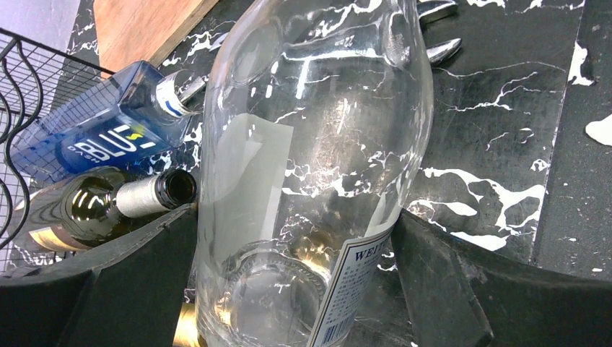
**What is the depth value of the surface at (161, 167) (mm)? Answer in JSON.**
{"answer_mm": 334}

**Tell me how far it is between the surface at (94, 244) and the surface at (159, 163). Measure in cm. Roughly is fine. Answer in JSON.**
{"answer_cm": 10}

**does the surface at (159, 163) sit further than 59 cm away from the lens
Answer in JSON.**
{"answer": false}

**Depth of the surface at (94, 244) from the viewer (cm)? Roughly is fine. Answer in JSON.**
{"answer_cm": 27}

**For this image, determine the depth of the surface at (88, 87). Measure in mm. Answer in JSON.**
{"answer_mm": 479}

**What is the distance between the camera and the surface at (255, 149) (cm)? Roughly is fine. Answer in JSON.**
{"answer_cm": 12}

